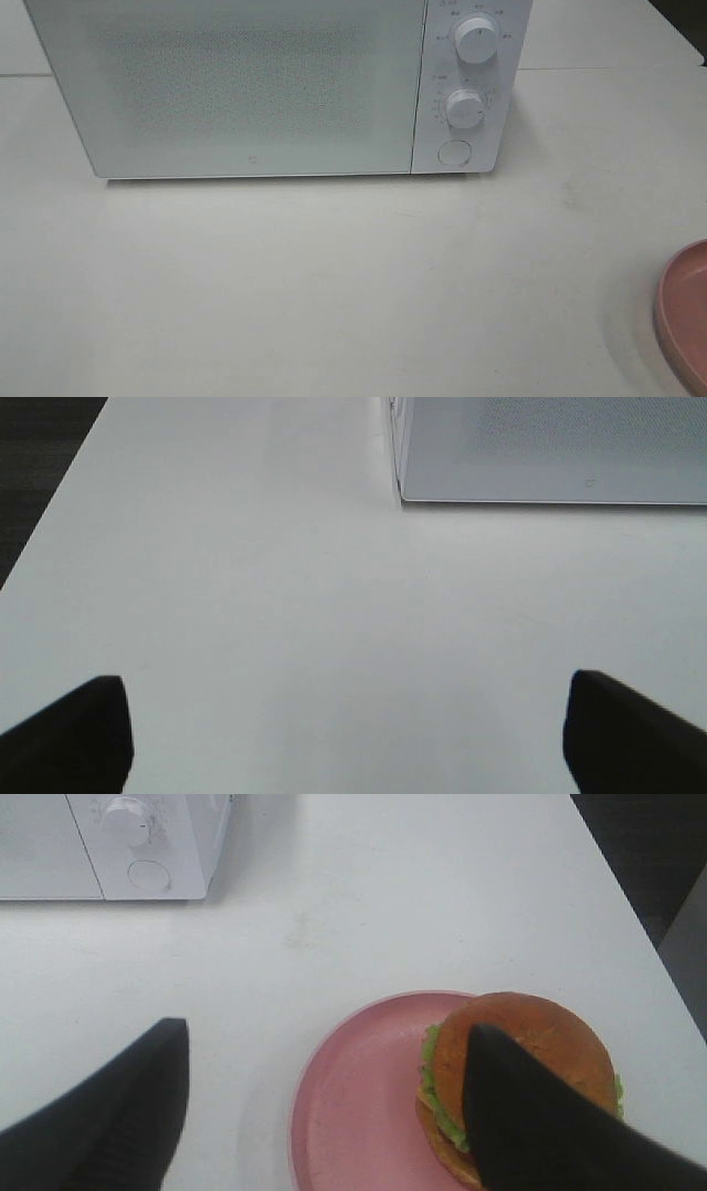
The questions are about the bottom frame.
The burger near (536, 1041), left or right of the fingertips, and how much (cm)?
Right: 11.5 cm
Please report the left/right offset of the pink plate near (355, 1102) from the gripper. Report lengths in cm.
Right: 2.0 cm
How much up-down offset separates the pink plate near (355, 1102) from the TCP's approach line in the tool frame (cm)?
Down: 19.7 cm
Is the burger near (536, 1041) still farther away than 9.9 cm along the line the tool tip is pointing? Reply YES or NO.
YES
Project the fingertip-to-pink plate near (355, 1102) vector onto the approach axis: how long is it (cm)?
22.9 cm
